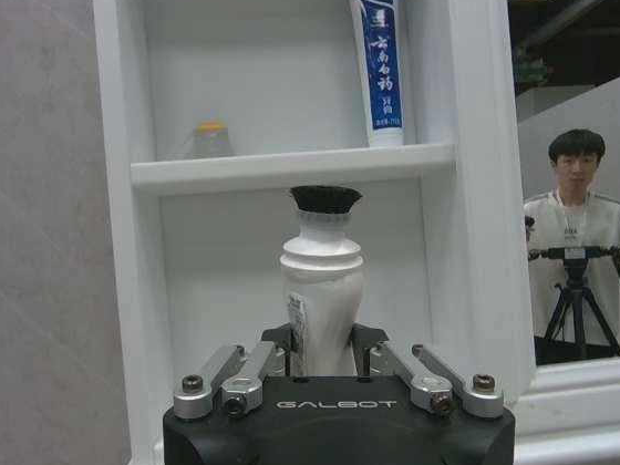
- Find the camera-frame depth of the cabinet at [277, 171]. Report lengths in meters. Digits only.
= 0.347
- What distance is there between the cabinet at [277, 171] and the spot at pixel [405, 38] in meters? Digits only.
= 0.199
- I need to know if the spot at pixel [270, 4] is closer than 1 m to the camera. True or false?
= True.
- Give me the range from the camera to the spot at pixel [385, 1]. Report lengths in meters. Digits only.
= 0.406
